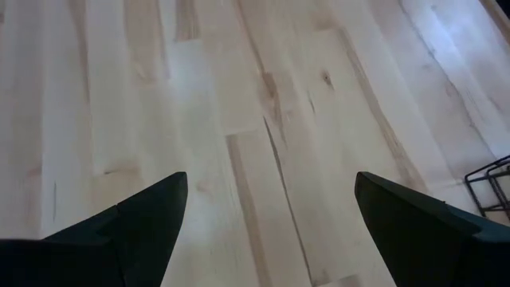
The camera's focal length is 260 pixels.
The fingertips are 14.3 centimeters off the tabletop.
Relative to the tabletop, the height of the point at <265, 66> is 0.0 centimeters.
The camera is 25.1 centimeters above the tabletop.
